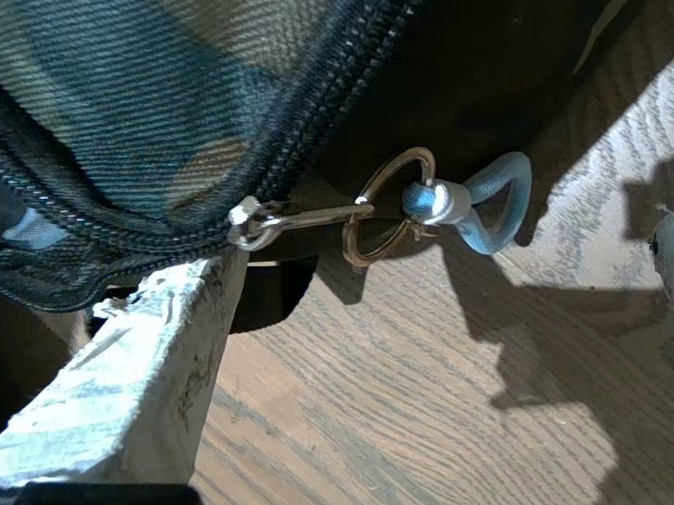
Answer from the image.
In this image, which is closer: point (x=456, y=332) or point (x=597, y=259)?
point (x=597, y=259)
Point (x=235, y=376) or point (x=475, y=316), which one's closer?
point (x=475, y=316)
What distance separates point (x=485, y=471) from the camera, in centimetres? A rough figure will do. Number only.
28
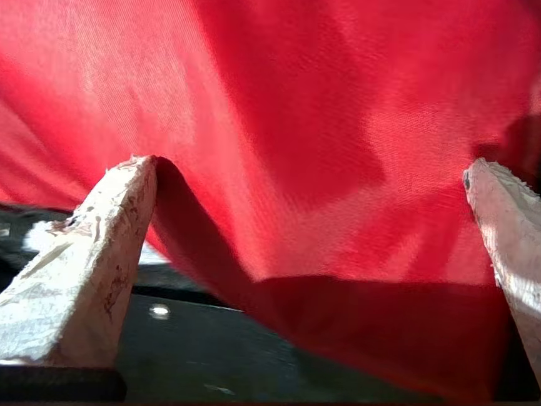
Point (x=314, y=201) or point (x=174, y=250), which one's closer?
point (x=314, y=201)
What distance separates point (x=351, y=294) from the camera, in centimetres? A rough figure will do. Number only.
14
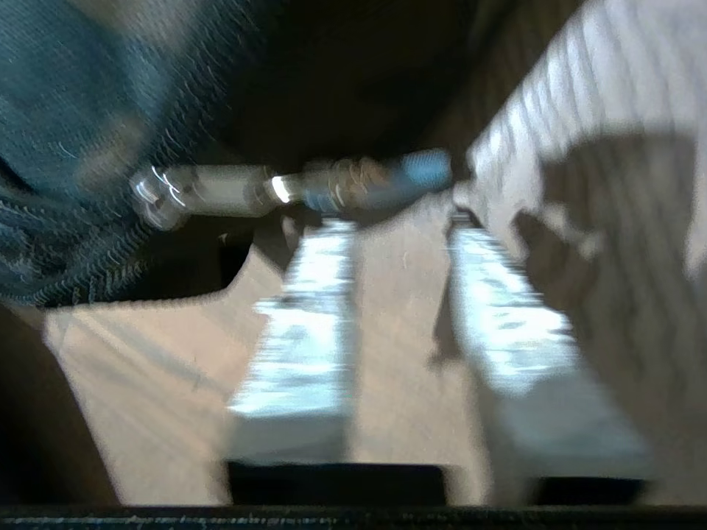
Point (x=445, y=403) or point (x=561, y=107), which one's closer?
point (x=561, y=107)
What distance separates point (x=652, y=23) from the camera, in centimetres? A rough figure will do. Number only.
20
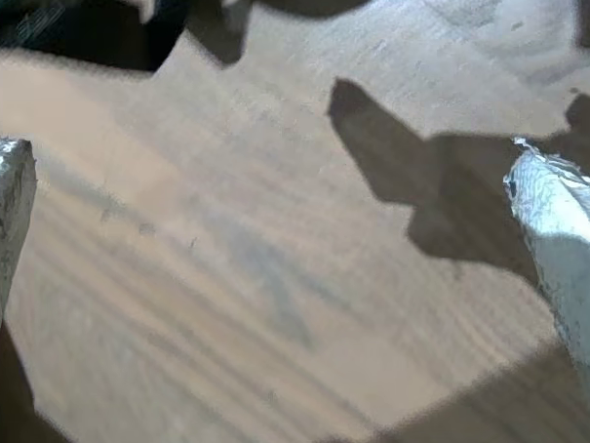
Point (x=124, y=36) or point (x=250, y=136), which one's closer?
point (x=124, y=36)
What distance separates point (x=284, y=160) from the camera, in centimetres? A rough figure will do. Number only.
30
